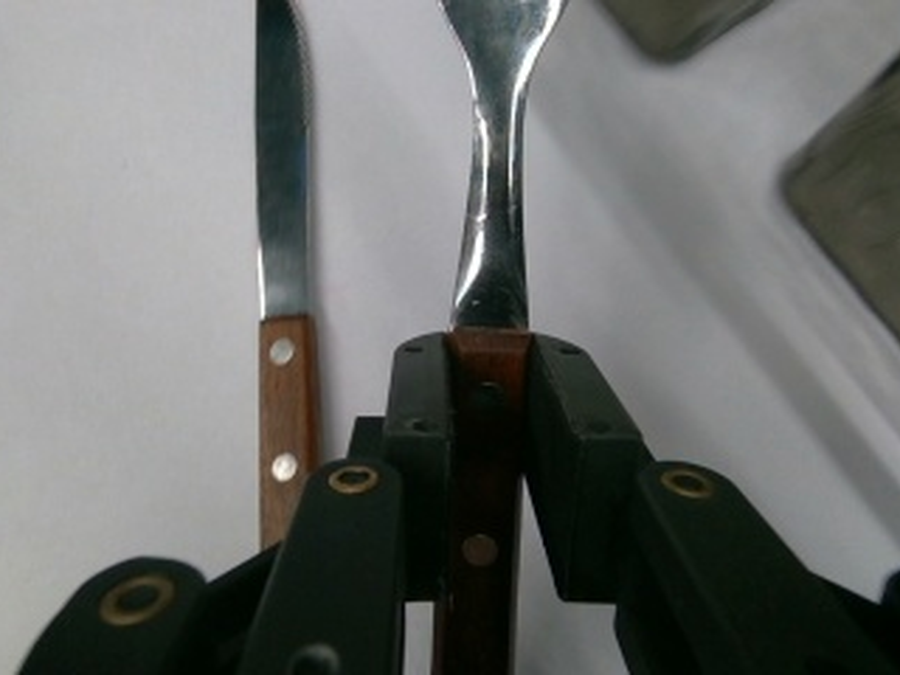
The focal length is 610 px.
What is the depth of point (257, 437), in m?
0.153
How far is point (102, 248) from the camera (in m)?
0.165
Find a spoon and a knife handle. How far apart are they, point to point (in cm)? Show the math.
Spoon: at (502, 26), depth ≈ 8.7 cm
Knife handle: at (291, 434), depth ≈ 14.3 cm
Difference across the image ≈ 7.9 cm
Depth difference = 14.3 - 8.7 = 5.6 cm
Straight-line distance = √(difference across the image² + depth difference²) = √(7.9² + 5.6²) = 9.7 cm
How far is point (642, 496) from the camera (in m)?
0.068
